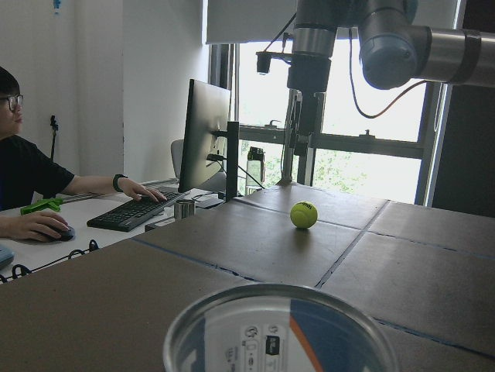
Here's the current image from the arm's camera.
Given that the tennis ball won't move, must the keyboard at (133,213) go left or right to reach it? Return JSON.
=> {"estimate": "right"}
Does the width of the tennis ball fall short of 30 millimetres? Return JSON.
=> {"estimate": false}
